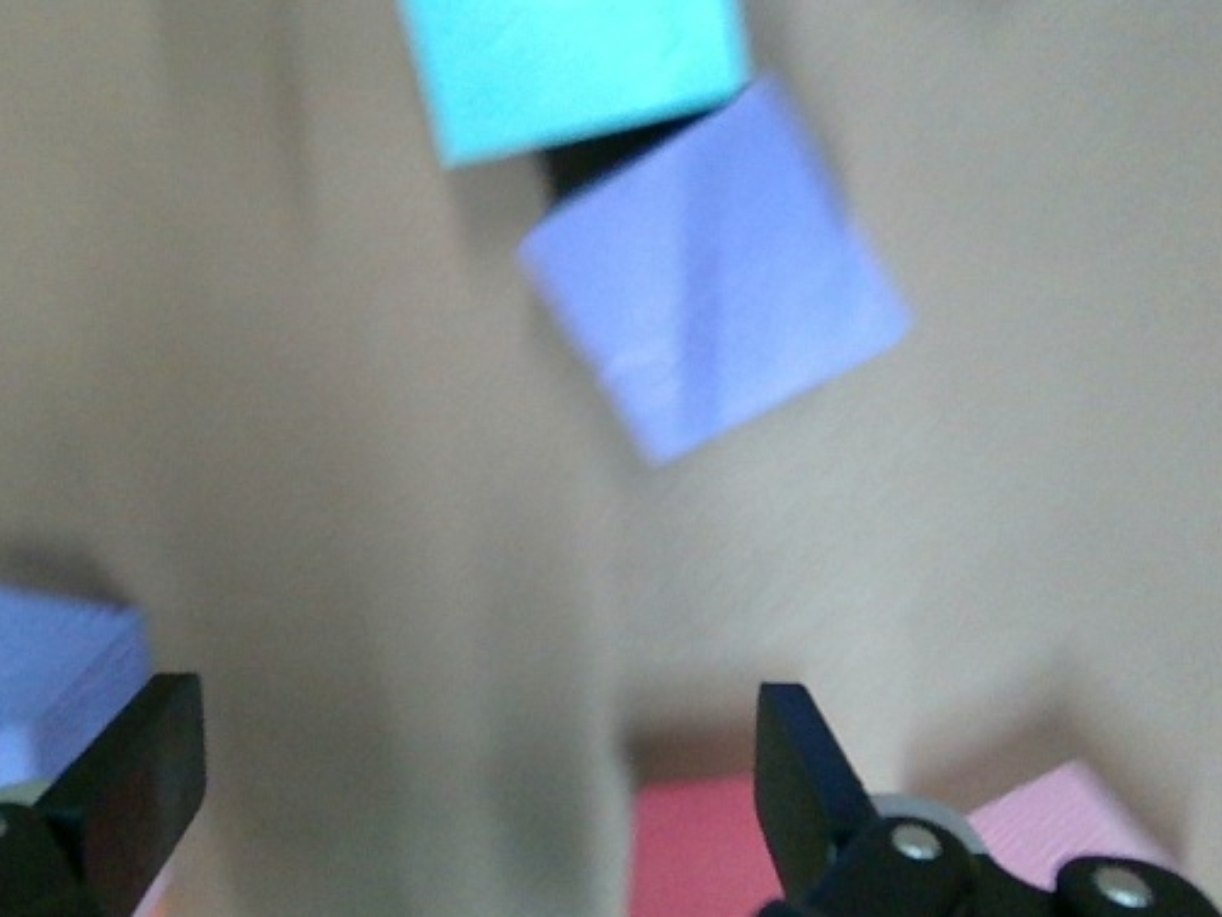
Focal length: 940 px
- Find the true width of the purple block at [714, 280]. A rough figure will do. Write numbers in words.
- sixty-one millimetres
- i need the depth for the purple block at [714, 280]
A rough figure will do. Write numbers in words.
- one hundred ninety-five millimetres
